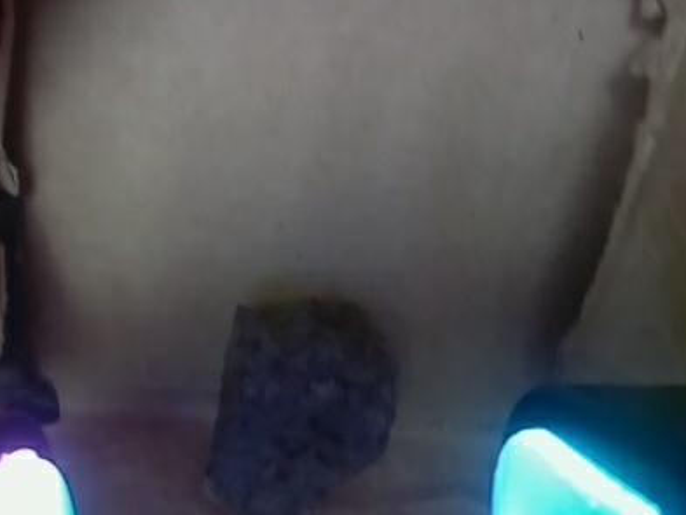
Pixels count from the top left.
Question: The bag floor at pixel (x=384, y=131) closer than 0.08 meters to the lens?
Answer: No.

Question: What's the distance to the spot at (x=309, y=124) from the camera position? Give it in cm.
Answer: 10.3 centimeters.

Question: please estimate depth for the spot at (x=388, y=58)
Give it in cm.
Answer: 10.0 centimeters.

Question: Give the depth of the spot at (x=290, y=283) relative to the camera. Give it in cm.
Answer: 11.2 centimeters.

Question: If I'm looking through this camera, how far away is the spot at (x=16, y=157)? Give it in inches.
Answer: 4.0 inches.

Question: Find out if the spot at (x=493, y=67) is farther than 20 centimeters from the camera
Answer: No.

